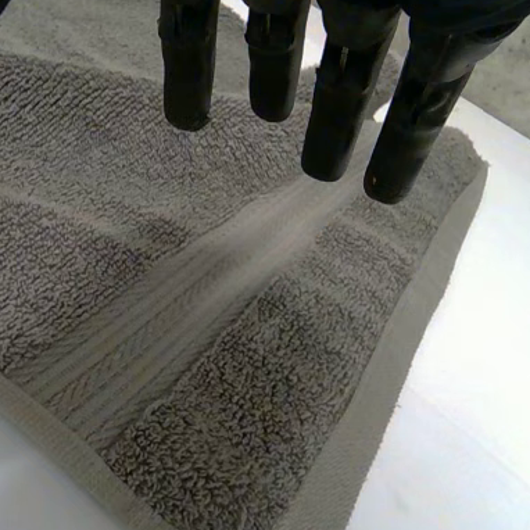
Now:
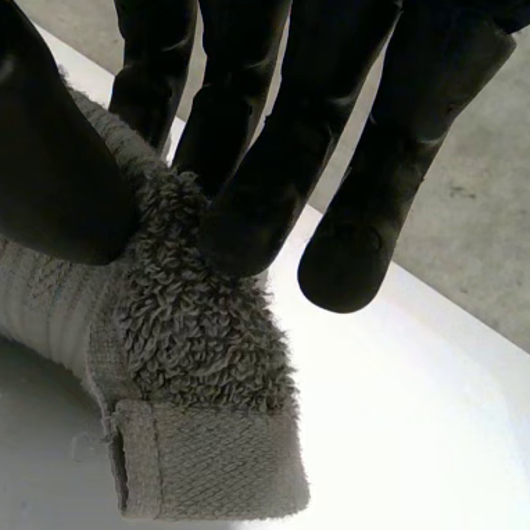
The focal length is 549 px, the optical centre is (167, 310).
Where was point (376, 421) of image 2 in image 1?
out of view
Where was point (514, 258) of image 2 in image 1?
out of view
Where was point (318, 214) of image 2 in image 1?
out of view
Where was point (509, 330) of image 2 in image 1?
out of view
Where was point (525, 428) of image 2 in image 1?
out of view
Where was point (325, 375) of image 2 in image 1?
out of view
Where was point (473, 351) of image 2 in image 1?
out of view
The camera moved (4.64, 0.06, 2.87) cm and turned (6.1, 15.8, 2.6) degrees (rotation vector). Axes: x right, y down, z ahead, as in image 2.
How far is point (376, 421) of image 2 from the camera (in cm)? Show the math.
In image 1: out of view, so can't triangulate
Estimated depth ≈ 31.3 cm
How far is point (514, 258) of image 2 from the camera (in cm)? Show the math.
In image 1: out of view, so can't triangulate
Estimated depth ≈ 61.9 cm
